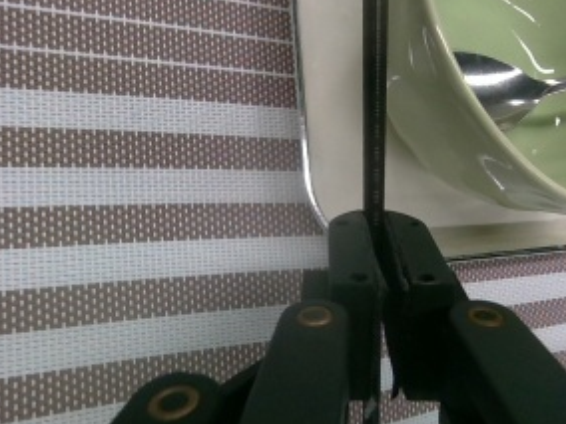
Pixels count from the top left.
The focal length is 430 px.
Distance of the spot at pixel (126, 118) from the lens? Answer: 0.137 meters
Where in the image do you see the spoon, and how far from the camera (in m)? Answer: (507, 88), 0.139 meters
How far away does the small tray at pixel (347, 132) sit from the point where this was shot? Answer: 0.155 meters
